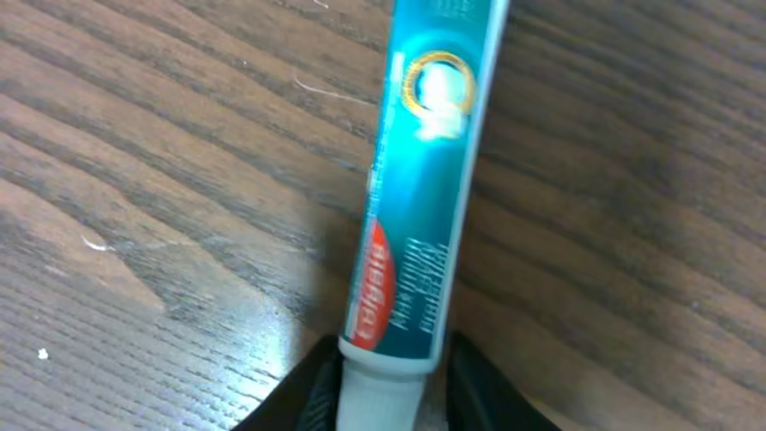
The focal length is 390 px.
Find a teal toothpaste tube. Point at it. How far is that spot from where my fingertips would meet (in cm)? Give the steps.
Where the fingertips would meet: pixel (382, 354), depth ≈ 9.5 cm
Teal toothpaste tube: pixel (448, 30), depth ≈ 7.1 cm
Ahead = object depth - fingertip depth = 7.1 - 9.5 = -2.4 cm
Right of the fingertips ≈ 1.2 cm
Down from the fingertips ≈ -6.8 cm
Straight-line distance = sqrt(ahead^2 + right^2 + down^2) = sqrt((-2.4)^2 + 1.2^2 + (-6.8)^2) = 7.3 cm
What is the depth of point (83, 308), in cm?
10.2
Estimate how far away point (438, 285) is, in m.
0.075
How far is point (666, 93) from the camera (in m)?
0.096
